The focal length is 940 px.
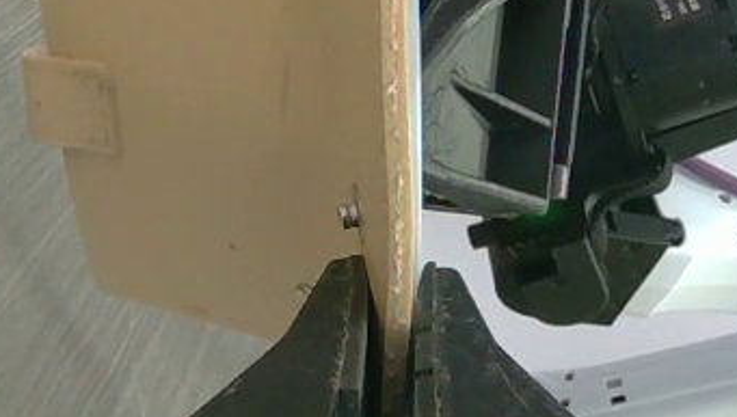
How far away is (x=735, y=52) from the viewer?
312 millimetres

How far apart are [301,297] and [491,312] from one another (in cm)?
73.0

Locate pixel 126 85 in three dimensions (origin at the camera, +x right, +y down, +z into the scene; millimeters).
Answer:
(-43, -22, 167)

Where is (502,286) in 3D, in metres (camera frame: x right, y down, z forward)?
(0.054, 0.031, 0.373)

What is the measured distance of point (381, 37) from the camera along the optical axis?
0.398 ft

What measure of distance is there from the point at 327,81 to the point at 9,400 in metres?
0.29

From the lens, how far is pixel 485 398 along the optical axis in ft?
0.29

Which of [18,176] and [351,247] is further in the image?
[18,176]

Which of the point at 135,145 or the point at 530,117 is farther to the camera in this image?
the point at 530,117

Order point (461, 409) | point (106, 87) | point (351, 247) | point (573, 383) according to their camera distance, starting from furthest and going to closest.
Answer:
1. point (573, 383)
2. point (106, 87)
3. point (351, 247)
4. point (461, 409)

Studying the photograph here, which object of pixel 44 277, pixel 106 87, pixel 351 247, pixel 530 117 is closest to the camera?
pixel 351 247

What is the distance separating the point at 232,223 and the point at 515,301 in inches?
9.01

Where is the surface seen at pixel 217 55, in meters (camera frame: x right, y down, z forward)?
(-0.024, -0.025, 0.150)

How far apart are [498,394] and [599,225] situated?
0.28m

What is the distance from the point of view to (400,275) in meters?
0.13

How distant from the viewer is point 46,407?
0.40m

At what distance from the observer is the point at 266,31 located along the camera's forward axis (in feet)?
0.46

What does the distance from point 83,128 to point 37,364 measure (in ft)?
0.83

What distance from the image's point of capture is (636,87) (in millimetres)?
321

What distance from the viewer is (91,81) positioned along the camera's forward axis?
17.1 centimetres

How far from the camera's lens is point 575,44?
0.26 m

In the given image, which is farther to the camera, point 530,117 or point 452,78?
point 530,117
